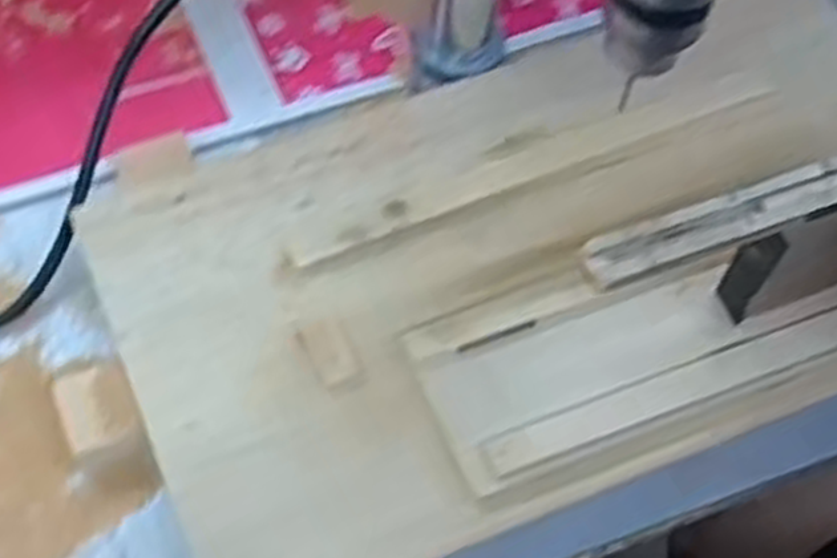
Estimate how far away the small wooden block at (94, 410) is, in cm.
44.1
